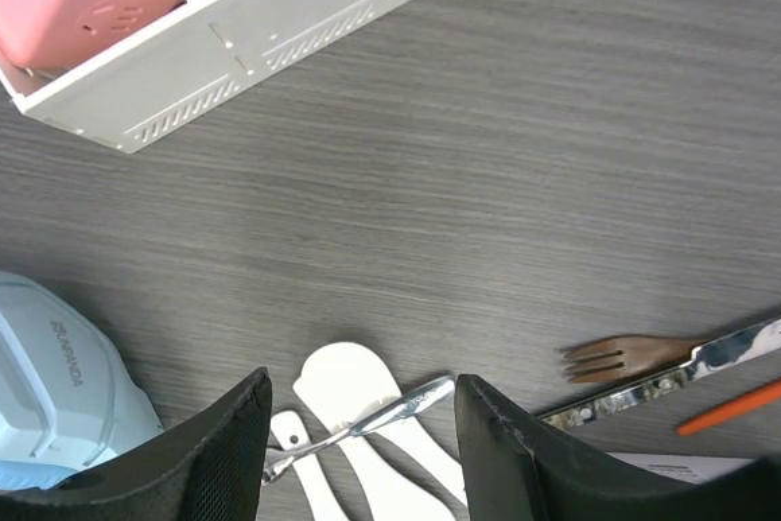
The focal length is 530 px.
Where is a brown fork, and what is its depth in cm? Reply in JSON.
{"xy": [622, 357], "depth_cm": 29.5}
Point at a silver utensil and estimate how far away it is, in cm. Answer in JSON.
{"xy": [436, 391], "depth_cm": 29.4}
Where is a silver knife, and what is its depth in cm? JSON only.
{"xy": [780, 331], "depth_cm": 28.5}
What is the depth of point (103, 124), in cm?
24.5
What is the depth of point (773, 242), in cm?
29.0
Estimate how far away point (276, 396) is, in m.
0.307
